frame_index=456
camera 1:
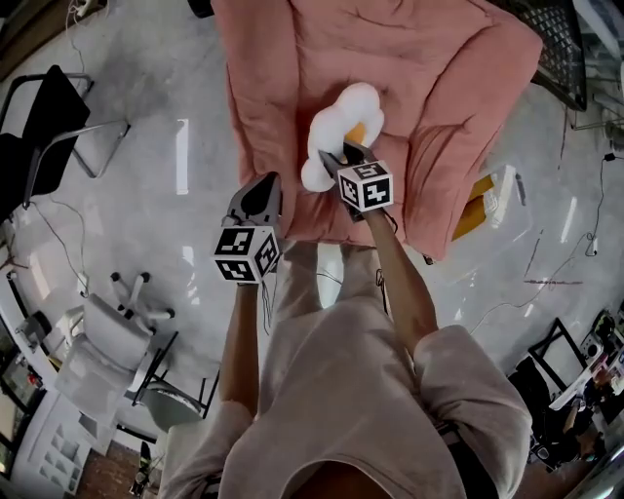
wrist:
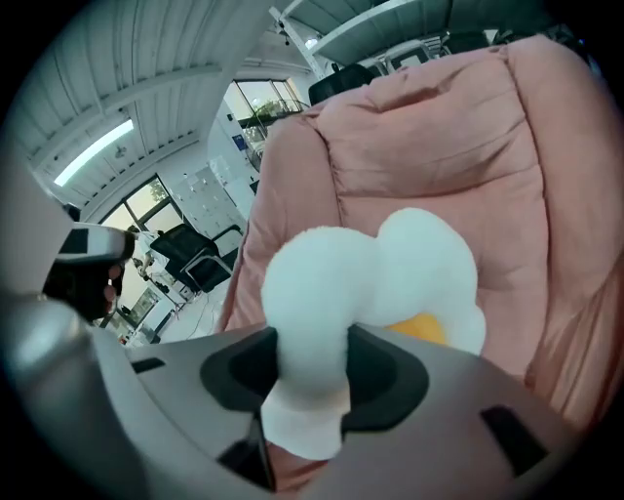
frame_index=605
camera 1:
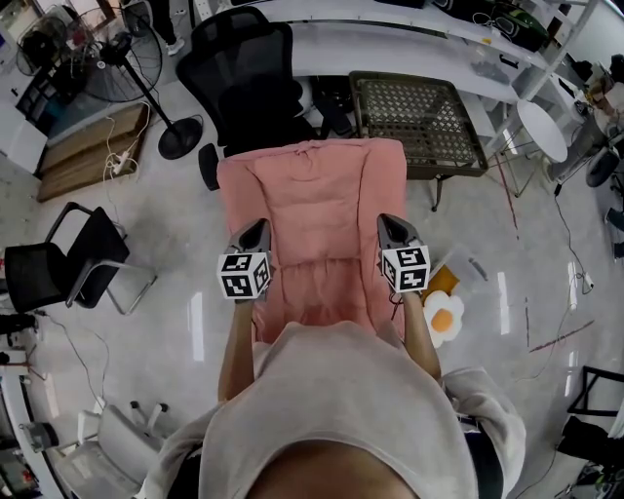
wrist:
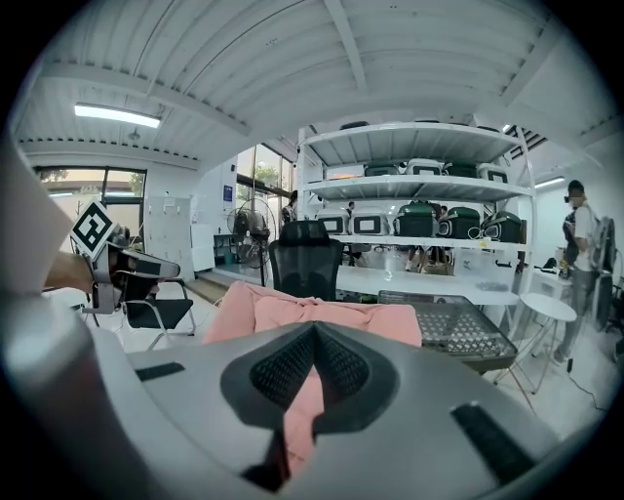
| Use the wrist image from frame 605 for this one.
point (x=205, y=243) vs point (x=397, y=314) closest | point (x=397, y=314) |
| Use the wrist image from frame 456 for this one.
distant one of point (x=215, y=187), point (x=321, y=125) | point (x=215, y=187) |
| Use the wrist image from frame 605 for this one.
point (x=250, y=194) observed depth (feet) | 15.7 |
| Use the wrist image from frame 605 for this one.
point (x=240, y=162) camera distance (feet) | 14.1 |
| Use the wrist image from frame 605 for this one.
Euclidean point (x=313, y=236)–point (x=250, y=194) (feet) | 15.7 |
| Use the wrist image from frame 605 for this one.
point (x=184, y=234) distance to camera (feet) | 8.3 |
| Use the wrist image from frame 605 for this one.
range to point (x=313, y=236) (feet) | 3.4 |
